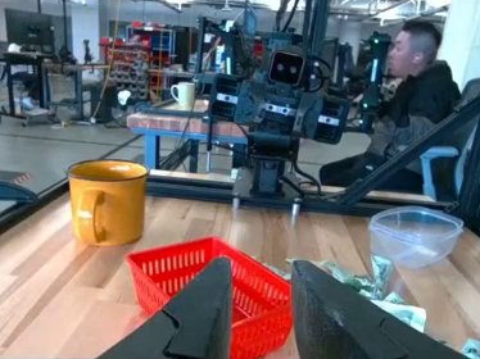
Operator: The small square red plastic bin located at <167, 266>, left or right of the fingertips, and how much?
1) 77 millimetres to the right
2) 77 millimetres to the left
Robot: 2)
Operator: distance from camera to the small square red plastic bin located at <167, 266>?
1) 445 millimetres
2) 212 millimetres
3) 48 millimetres
4) 101 millimetres
Robot: 1)
